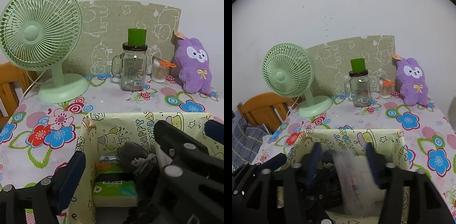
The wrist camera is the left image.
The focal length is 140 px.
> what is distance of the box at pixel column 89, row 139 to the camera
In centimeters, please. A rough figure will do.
approximately 19 cm
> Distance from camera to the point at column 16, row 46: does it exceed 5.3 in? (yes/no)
yes
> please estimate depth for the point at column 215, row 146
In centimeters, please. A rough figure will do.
approximately 16 cm
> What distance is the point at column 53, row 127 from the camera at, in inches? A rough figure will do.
approximately 12 in
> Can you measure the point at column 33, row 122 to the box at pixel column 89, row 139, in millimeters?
approximately 226 mm
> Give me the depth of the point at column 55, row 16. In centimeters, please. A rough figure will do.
approximately 23 cm
